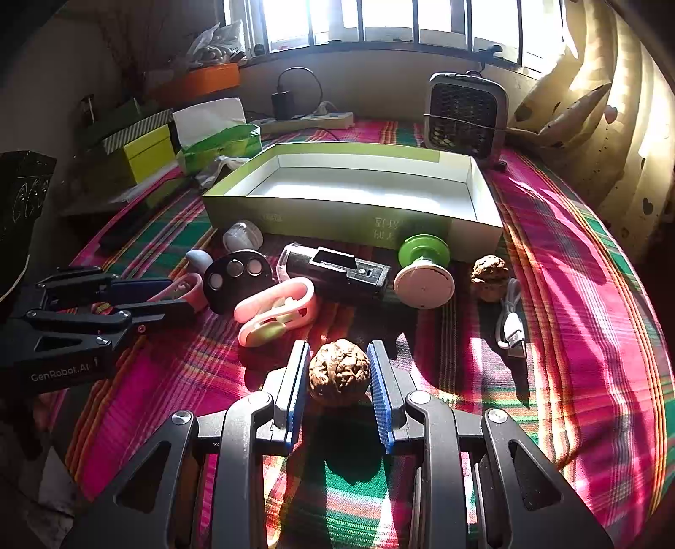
Operator: What is the distance between the camera and the pink clip at pixel (187, 286)? (in centimeters) No need to be exact.
Robot: 16
Operator: What is the distance between the camera and the brown walnut at pixel (339, 375)? (in centimeters) No need to be exact.
Robot: 10
Operator: What is the distance between the camera and pixel (500, 268)? (in centimeters) No need to be exact.
Robot: 13
Operator: What is the distance between the camera and pixel (430, 217)? (in centimeters) No need to be exact.
Robot: 15
Operator: What is the distance between the camera and pixel (351, 193)? (in centimeters) No need to be exact.
Robot: 25
Operator: What is the distance between the camera and pixel (508, 257)? (in centimeters) No need to be exact.
Robot: 17
Operator: Say the depth of pixel (382, 105). (in centimeters) No need to be exact.
Robot: 54
Operator: If you measured straight from the pink clip at pixel (187, 286) to the brown walnut at pixel (339, 375) with a ruler, what would you get? (in centimeters) No need to be exact.
Robot: 12
